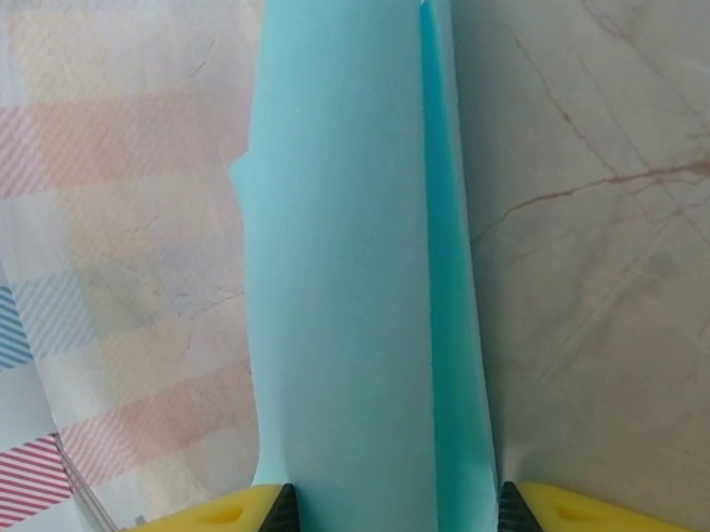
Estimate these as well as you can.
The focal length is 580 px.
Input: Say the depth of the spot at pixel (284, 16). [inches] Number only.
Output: 3.2
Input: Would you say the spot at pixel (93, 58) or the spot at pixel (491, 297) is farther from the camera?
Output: spot at pixel (93, 58)
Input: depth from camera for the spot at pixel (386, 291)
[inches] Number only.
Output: 3.2
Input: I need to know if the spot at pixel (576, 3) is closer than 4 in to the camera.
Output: Yes
